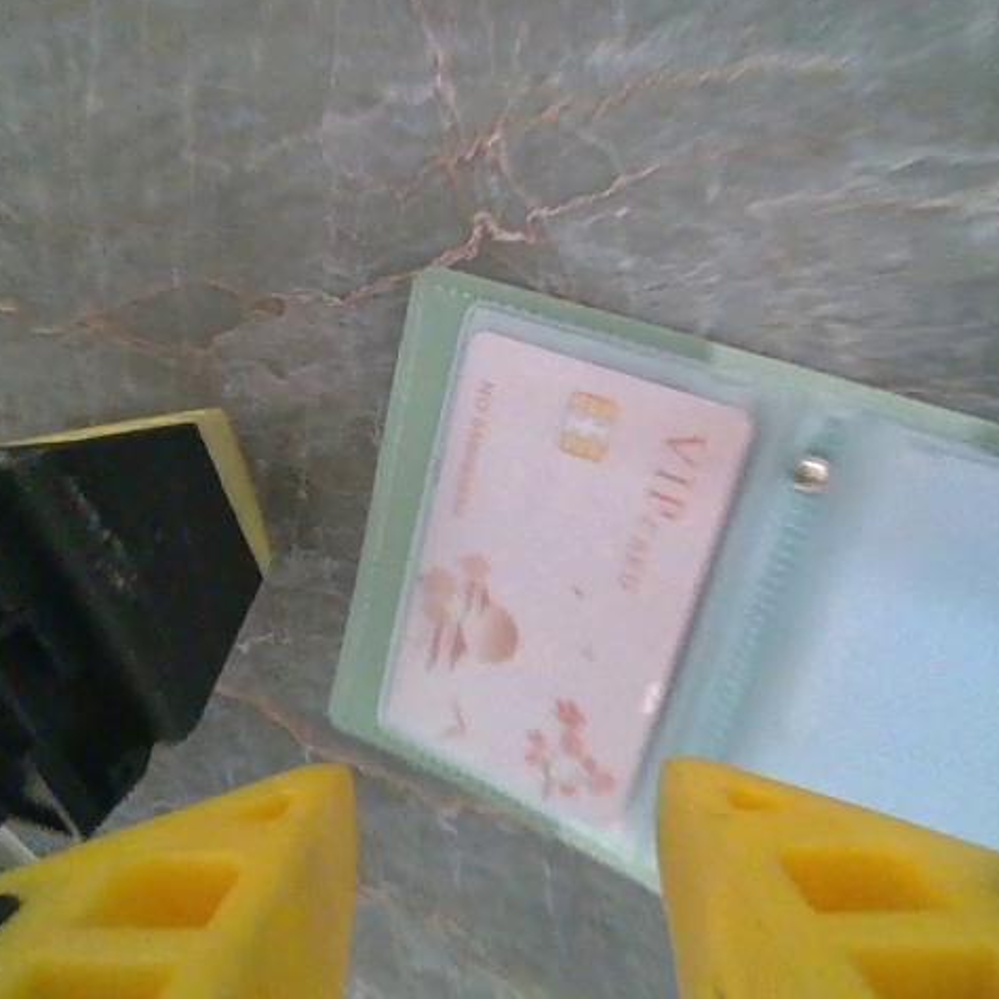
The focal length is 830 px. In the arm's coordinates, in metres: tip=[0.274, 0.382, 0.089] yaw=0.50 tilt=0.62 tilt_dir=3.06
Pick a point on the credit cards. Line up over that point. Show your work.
Credit cards: at (576, 580)
Where the gripper would land: (682, 646)
Error right in the picture: about -0.021 m
Error up in the picture: about 0.010 m
Picture right, in the arm's axes = (cos(yaw), sin(yaw)) = (cos(0.50), sin(0.50)) = (0.878, 0.479)
Picture up, in the arm's axes = (-sin(yaw), cos(yaw)) = (-0.479, 0.878)
Move = error right * picture right + error up * picture up = -0.021 * (0.878, 0.479) + 0.010 * (-0.479, 0.878) = (-0.023, -0.001) m
New position = tip + move = (0.274, 0.382) + (-0.023, -0.001) = (0.251, 0.381) m
Length of the move = sqrt((-0.023)^2 + (-0.001)^2) = 0.023 m
Lined up before the move (within 0.02 m)? 0.023 >= 0.02, so no
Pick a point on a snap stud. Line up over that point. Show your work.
Snap stud: at (808, 473)
Where the gripper would land: (682, 646)
Error right in the picture: about 0.019 m
Error up in the picture: about 0.032 m
Picture right, in the arm's axes = (cos(yaw), sin(yaw)) = (cos(0.50), sin(0.50)) = (0.878, 0.479)
Picture up, in the arm's axes = (-sin(yaw), cos(yaw)) = (-0.479, 0.878)
Move = error right * picture right + error up * picture up = 0.019 * (0.878, 0.479) + 0.032 * (-0.479, 0.878) = (0.001, 0.037) m
New position = tip + move = (0.274, 0.382) + (0.001, 0.037) = (0.275, 0.419) m
Length of the move = sqrt(0.001^2 + 0.037^2) = 0.037 m
Lined up before the move (within 0.02 m)? 0.037 >= 0.02, so no
